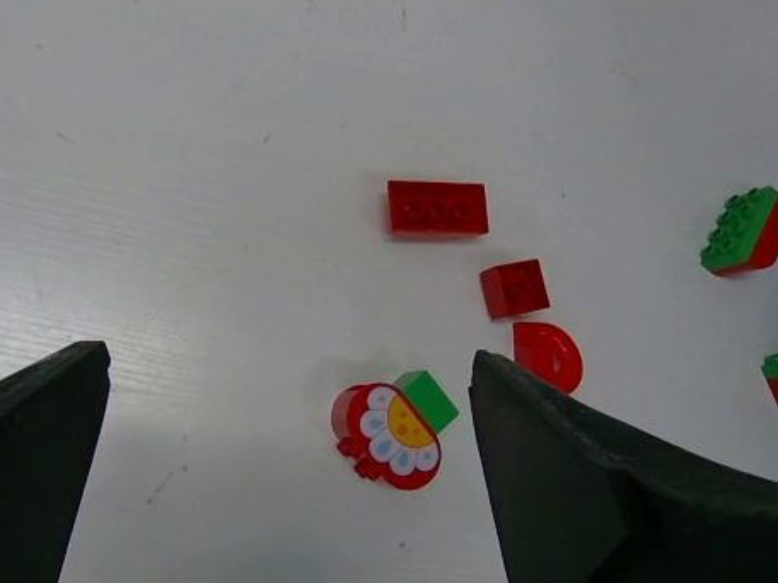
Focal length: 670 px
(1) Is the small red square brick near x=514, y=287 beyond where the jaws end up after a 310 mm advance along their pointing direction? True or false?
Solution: false
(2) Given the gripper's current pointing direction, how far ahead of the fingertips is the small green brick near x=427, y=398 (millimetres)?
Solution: Close to 107 mm.
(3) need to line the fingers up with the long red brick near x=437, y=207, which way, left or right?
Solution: Confirmed: right.
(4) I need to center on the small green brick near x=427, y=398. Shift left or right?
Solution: The answer is right.
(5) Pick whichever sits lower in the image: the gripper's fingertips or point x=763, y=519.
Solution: Point x=763, y=519 is lower in the image.
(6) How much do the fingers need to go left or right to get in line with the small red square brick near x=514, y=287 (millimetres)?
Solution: Close to 127 mm right.
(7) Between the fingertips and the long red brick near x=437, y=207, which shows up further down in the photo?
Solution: In the photo, the fingertips appear further down.
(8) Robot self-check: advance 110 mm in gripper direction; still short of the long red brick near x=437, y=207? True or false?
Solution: true
